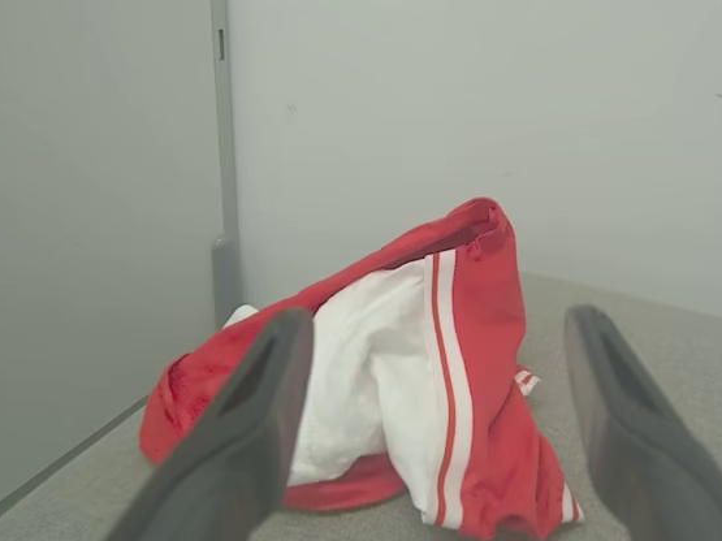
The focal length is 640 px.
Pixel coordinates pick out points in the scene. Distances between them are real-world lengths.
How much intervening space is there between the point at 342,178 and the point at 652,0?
0.420m

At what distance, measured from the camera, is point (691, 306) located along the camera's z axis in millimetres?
650

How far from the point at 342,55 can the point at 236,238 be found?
32.1 cm

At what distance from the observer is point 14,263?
2.228 feet

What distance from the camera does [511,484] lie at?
0.277m

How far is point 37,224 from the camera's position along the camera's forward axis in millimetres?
691

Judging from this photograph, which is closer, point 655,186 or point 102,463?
point 102,463

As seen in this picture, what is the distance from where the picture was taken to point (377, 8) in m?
0.734

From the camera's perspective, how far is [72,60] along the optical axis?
674mm

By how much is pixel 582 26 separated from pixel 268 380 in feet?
2.111

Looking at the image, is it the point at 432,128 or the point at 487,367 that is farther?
the point at 432,128

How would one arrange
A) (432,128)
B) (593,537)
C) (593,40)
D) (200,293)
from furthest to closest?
(200,293) > (432,128) > (593,40) > (593,537)

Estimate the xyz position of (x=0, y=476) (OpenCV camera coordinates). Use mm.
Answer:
(-382, 220, 726)

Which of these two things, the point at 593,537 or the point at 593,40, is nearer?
the point at 593,537

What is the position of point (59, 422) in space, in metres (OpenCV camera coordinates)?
(-0.344, 0.174, 0.779)

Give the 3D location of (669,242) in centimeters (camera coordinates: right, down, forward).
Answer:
(33.0, -3.1, 64.5)

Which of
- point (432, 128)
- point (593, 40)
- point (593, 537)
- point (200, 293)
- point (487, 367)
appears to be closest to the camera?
point (593, 537)

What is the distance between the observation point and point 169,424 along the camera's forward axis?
13.28 inches

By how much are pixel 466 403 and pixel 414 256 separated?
97 millimetres

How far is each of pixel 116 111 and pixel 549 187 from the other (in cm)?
48.2

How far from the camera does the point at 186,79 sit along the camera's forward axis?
0.808m

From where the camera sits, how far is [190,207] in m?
0.873

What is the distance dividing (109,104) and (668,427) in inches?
29.38
